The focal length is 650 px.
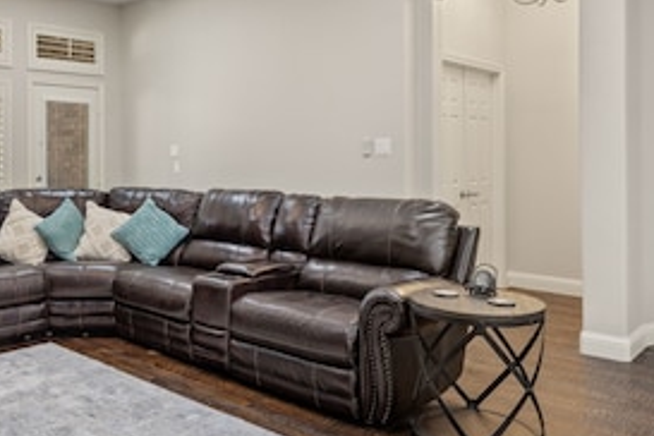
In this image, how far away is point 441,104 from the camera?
213 inches

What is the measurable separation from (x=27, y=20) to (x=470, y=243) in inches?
183

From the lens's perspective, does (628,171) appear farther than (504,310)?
Yes

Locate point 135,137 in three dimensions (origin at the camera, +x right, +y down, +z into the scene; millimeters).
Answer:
(-2101, -875, 6714)

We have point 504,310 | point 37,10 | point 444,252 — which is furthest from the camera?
point 37,10

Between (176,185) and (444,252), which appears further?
(176,185)

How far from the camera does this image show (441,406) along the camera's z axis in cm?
297

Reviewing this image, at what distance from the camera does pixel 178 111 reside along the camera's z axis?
6.27 m

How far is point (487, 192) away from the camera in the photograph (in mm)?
6442

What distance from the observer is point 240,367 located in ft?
12.1

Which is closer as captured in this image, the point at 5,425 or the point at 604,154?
the point at 5,425

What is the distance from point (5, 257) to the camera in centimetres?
464

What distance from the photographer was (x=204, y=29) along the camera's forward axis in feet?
19.7

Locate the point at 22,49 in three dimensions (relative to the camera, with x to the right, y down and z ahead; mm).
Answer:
(-2959, -1639, 5749)

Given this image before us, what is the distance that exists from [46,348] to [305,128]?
2652 millimetres

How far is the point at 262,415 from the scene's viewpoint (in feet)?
10.7

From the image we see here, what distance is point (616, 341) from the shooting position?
14.6ft

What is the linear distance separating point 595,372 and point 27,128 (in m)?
5.03

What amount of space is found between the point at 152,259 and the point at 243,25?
91.7 inches

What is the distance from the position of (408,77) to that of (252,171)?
66.3 inches

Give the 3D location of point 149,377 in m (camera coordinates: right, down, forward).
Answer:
(-1.05, 0.91, 3.70)

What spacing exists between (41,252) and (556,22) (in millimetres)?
4985

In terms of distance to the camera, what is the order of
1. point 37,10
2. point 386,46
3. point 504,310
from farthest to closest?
point 37,10, point 386,46, point 504,310
